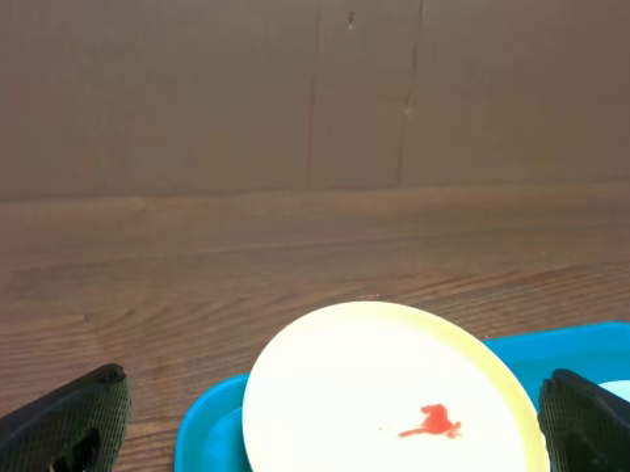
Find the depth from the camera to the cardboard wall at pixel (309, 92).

Roughly 59 centimetres.

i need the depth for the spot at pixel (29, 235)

Roughly 49 centimetres.

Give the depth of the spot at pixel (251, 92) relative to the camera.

Roughly 57 centimetres.

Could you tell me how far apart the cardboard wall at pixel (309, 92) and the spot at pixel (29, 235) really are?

Roughly 38 centimetres.

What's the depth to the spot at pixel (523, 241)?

Roughly 54 centimetres.

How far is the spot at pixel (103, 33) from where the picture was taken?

Roughly 51 centimetres.

